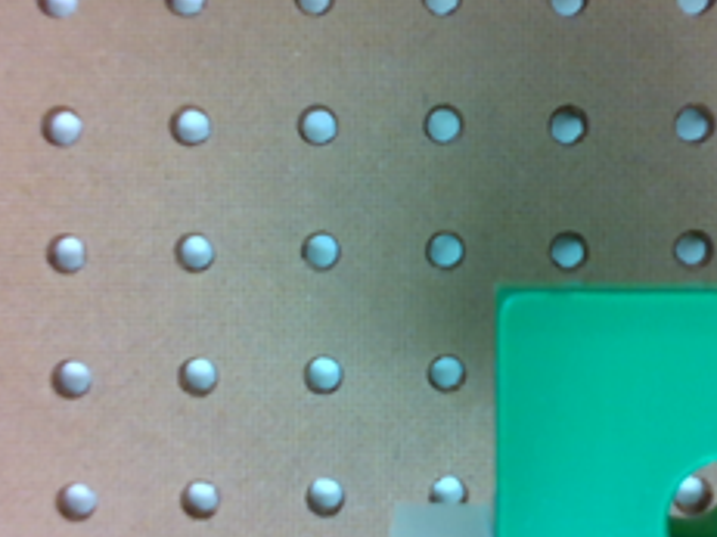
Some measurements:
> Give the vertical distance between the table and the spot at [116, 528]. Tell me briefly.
It's 0.0 cm up.
